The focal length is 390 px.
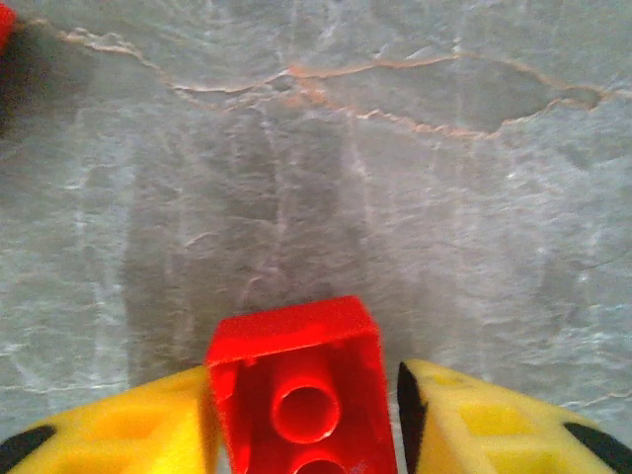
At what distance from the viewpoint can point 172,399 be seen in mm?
72

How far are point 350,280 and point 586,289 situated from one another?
6.2 cm

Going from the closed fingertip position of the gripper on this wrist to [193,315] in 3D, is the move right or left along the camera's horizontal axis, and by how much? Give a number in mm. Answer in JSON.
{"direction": "left", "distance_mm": 29}

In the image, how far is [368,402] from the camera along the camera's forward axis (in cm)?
7.1

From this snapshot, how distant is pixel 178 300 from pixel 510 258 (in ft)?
0.265

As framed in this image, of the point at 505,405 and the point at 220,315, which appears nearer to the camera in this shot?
the point at 505,405

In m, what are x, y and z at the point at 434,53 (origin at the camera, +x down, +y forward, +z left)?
(-0.041, 0.086, -0.027)

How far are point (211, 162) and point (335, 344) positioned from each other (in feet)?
0.153

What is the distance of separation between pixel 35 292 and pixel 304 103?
2.89 inches

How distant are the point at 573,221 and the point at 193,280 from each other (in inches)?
3.68

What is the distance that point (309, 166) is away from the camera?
8.7 centimetres

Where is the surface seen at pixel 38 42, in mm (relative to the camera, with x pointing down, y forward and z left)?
(-39, 78, 55)

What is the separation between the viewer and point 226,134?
8.4cm

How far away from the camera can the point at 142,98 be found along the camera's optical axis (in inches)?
3.21

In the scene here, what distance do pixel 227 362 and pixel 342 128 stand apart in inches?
2.13

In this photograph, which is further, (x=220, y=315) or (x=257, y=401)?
(x=220, y=315)

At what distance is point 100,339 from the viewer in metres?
0.089

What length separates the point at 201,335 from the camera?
0.091 metres

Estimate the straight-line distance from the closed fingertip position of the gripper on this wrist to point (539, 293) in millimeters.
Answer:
61

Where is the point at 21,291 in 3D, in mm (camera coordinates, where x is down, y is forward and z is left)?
(12, 86, 65)

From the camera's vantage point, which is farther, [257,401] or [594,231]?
[594,231]

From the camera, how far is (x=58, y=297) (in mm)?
87

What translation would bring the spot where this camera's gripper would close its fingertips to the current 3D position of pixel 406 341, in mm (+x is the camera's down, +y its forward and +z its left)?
(-9, 3, -23)

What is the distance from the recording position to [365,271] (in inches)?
3.64
